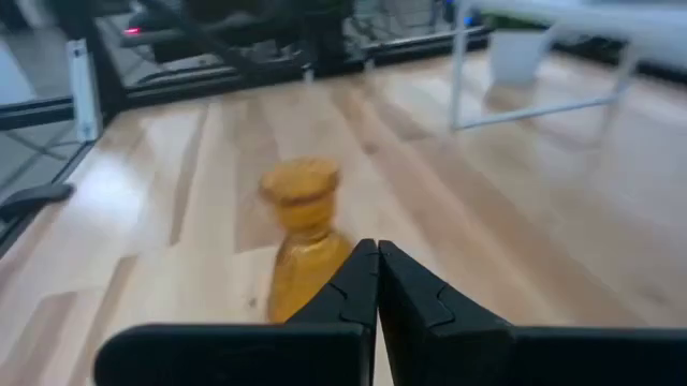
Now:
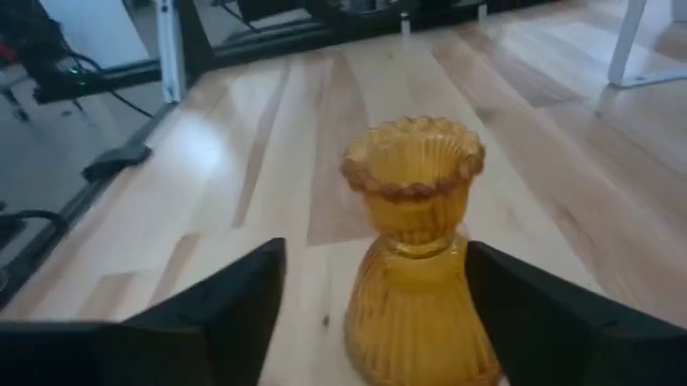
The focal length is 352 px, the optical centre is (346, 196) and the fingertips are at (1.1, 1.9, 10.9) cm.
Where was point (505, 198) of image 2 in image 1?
[380, 208]
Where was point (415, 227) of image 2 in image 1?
[309, 223]
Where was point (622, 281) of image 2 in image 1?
[450, 263]
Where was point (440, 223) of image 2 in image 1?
[321, 219]
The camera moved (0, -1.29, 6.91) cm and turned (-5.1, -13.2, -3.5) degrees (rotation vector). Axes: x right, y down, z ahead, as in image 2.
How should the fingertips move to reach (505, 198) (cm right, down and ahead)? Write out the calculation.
In image 1: (380, 208)
Lens distortion: small
Corrected for the turn = (380, 208) rotated by (5.1, 13.2, 3.5) degrees = (465, 181)
Disparity in x = 465 − 505 = -40 px
Pixels from centre = 465 − 346 = 119 px
Depth = (focal length × move right − pixels from centre × move ahead) ÷ disparity = (352 × 0 − 119 × 6.91) ÷ (-40) = (0 − 822.29) ÷ (-40) = -822.29 ÷ (-40) = 20.6 cm
Right of the camera = (x − centre x) × depth ÷ focal length = (505 − 346) × 20.6 ÷ 352 = 9.3 cm
Down from the camera = (y − centre y) × depth ÷ focal length = (198 − 196) × 20.6 ÷ 352 = 0.1 cm
From the fingertips = (right, down, depth) − fingertips = (9.3, 0.1, 20.6) − (1.1, 1.9, 10.9) = (8.2, -1.8, 9.7) cm
Between the fingers? no
